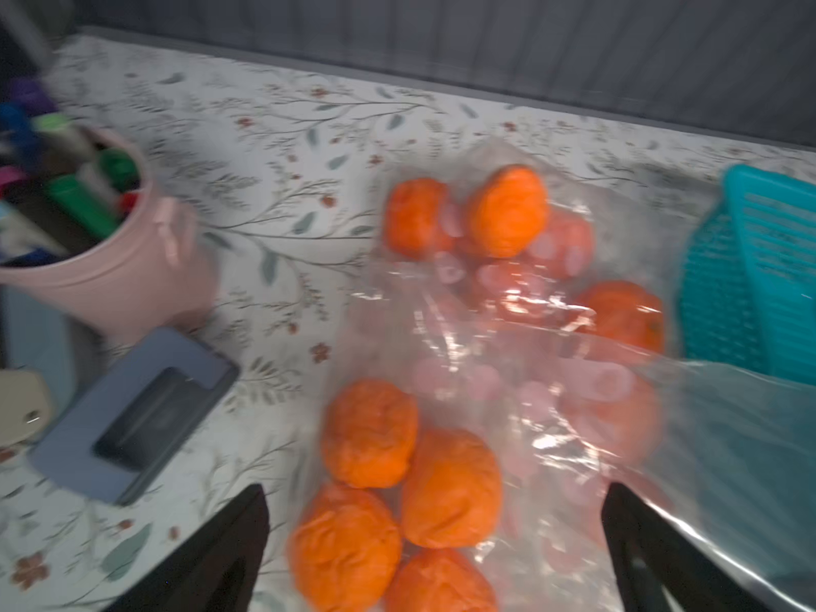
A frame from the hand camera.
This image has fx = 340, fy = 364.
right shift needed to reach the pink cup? no
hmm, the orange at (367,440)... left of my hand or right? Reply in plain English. Confirmed: left.
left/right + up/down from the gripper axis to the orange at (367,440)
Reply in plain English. You'd move 4.1 centimetres to the left and 7.7 centimetres down.
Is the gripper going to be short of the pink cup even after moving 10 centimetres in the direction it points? yes
